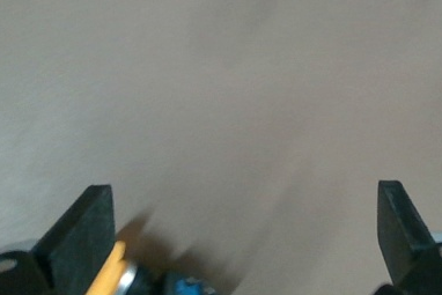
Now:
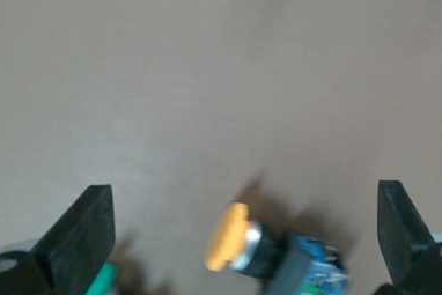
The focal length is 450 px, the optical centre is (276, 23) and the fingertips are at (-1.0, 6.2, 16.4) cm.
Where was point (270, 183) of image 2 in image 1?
[154, 222]
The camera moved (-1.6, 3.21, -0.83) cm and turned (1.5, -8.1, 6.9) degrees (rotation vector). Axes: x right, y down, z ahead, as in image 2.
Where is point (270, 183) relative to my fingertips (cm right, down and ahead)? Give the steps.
Match in image 1: (154, 222)
Lens distortion: small
Corrected for the turn = (154, 222) rotated by (-1.5, 8.1, -6.9) degrees = (244, 241)
Disparity in y = 241 − 183 = 58 px
Pixels from centre = 241 − 23 = 218 px
Depth = (focal length × move down − pixels from centre × move ahead) ÷ disparity = (450 × 3.21 − 218 × (-0.83)) ÷ 58 = (1444.5 − (-180.94)) ÷ 58 = 1625.44 ÷ 58 = 28.0 cm
Right of the camera = (x − centre x) × depth ÷ focal length = (270 − 276) × 28.0 ÷ 450 = -0.4 cm
Down from the camera = (y − centre y) × depth ÷ focal length = (183 − 23) × 28.0 ÷ 450 = 10.0 cm
Offset = (right, down, depth) − fingertips = (-0.4, 10.0, 28.0) − (-1.0, 6.2, 16.4) = (0.6, 3.8, 11.6) cm
Would the fingertips close on that exact spot? no
